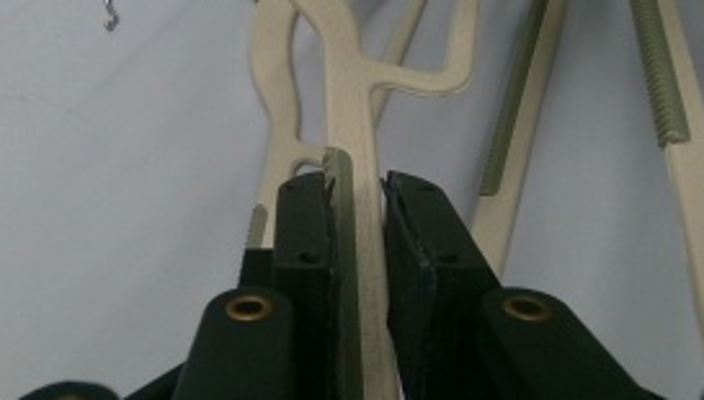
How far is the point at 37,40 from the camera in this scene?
25.5 centimetres

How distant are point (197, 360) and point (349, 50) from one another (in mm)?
86

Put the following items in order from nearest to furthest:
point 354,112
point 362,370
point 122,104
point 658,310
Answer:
point 362,370
point 354,112
point 658,310
point 122,104

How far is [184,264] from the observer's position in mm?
194

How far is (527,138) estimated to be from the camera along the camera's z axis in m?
0.203

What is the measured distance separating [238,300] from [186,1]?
0.222 metres

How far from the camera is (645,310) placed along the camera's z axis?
174 mm

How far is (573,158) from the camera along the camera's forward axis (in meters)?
0.200

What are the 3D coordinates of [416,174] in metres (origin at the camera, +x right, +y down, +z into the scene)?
(0.022, -0.009, 0.203)

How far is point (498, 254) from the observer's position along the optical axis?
18.4cm

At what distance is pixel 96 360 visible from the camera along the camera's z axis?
180 mm

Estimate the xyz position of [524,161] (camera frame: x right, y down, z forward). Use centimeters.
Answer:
(5.9, -1.3, 19.9)

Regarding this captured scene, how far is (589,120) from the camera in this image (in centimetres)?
20.7

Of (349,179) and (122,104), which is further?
(122,104)

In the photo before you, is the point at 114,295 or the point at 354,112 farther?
the point at 114,295

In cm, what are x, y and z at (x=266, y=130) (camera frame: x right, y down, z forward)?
(-3.4, -2.7, 21.7)

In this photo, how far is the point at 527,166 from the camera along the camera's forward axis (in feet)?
0.658

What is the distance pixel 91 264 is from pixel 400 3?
0.165 meters

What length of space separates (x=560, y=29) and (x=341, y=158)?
157 millimetres

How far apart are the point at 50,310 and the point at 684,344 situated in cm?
20.2

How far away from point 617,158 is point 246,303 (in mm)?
165

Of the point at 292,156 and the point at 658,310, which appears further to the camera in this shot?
the point at 292,156

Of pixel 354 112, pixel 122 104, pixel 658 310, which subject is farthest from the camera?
pixel 122 104
